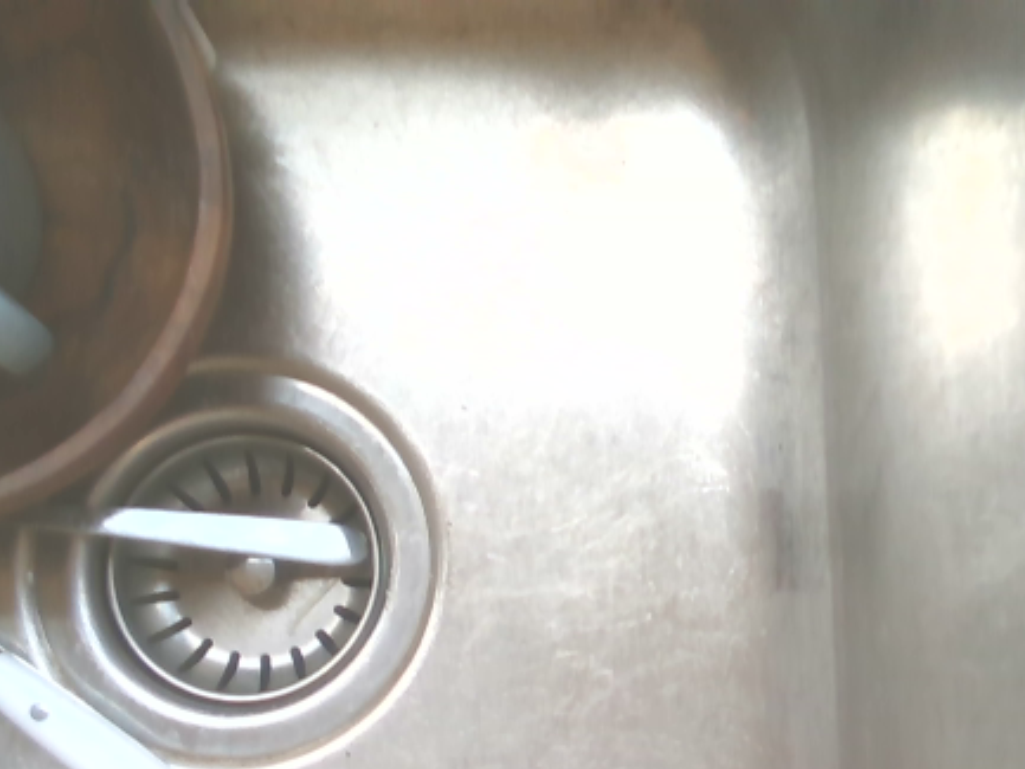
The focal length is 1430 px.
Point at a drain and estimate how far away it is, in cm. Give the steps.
Location: (233, 628)
Edge pixels: (199, 446), (291, 692)
Apparent size = sqrt((291 - 199)^2 + (692 - 446)^2) = 263 px
Real size ≈ 7.9 cm
Depth = focal length * real size / apparent size = 1430 * 7.9 / 263 = 43.0 cm
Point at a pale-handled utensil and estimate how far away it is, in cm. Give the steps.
Location: (268, 538)
Edge pixels: (25, 516), (367, 549)
Apparent size = sqrt((367 - 25)^2 + (549 - 516)^2) = 344 px
Real size ≈ 9.7 cm
Depth = focal length * real size / apparent size = 1430 * 9.7 / 344 = 40.3 cm
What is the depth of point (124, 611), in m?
0.418
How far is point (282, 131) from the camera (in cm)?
42.3
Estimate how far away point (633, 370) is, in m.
0.420
